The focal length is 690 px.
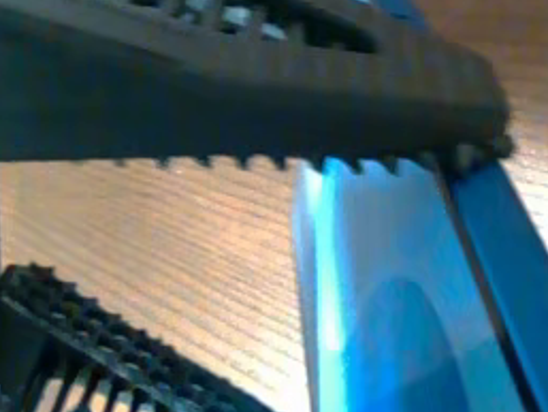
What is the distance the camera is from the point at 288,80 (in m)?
0.062

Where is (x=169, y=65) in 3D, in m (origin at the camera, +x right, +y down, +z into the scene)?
(-0.008, -0.011, 0.055)

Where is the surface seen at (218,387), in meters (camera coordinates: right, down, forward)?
(-0.011, 0.035, 0.134)

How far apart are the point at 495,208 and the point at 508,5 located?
15.3 centimetres

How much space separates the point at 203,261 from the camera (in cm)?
27.9

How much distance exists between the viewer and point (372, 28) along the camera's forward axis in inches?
2.98

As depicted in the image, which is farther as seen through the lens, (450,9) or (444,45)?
(450,9)

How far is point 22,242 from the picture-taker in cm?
34.8

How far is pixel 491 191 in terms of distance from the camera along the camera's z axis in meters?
0.072

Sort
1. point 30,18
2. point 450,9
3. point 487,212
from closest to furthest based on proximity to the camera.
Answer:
point 30,18, point 487,212, point 450,9

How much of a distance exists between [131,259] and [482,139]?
0.810 ft

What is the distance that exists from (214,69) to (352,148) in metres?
0.016

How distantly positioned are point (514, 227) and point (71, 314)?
9.7 centimetres

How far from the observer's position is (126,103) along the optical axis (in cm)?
5.5

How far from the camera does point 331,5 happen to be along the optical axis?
0.077 metres

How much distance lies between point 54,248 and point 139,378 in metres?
0.218

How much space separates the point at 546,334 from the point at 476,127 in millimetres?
22

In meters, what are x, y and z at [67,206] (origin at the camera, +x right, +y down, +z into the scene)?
(-0.100, 0.000, 0.326)

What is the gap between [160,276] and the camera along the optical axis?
0.293 meters

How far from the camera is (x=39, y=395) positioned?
0.426 feet

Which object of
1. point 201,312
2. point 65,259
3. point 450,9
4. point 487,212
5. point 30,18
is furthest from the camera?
point 65,259

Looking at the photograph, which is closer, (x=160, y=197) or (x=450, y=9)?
(x=450, y=9)

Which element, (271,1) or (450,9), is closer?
(271,1)
